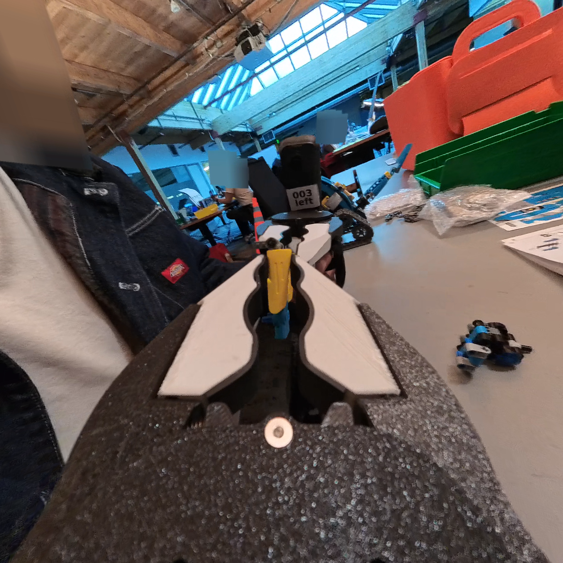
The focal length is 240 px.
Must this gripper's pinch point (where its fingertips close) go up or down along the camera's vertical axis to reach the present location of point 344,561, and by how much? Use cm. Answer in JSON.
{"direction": "down", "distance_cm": 5.8}

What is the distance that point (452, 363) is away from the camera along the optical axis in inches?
8.60

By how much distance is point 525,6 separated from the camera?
1.674 feet

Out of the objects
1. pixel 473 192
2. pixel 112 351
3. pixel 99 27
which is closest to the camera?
pixel 112 351

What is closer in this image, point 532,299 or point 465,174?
point 532,299

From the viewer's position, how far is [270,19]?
3833 millimetres

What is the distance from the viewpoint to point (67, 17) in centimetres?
281.8

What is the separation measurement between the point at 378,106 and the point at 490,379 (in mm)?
3960

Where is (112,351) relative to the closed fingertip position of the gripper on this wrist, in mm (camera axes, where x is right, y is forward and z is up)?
(-172, 89, -86)

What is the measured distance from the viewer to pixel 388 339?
79 mm

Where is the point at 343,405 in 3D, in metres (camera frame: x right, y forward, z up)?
(0.016, 0.060, -0.031)

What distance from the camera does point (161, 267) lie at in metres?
0.318

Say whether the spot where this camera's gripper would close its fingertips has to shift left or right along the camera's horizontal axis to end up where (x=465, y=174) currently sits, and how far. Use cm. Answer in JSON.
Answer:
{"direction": "right", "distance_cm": 36.2}

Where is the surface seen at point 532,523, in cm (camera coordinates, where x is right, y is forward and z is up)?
(13.5, 12.7, -13.0)

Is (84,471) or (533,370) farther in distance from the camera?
(533,370)

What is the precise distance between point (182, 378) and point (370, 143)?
3268mm

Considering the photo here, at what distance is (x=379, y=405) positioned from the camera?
60 mm

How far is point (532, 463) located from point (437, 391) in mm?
162

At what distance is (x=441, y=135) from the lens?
626mm

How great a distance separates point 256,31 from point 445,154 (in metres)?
4.694

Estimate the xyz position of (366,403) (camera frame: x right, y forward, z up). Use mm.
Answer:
(22, 61, -31)

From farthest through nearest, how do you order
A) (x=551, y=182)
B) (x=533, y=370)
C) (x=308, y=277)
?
(x=551, y=182)
(x=533, y=370)
(x=308, y=277)

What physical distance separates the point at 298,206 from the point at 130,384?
0.280 meters

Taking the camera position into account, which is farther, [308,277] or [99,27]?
[99,27]

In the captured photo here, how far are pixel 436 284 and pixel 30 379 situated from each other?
43.5cm

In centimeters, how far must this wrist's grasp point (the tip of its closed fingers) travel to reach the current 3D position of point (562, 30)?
86.7

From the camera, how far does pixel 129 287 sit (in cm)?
25.4
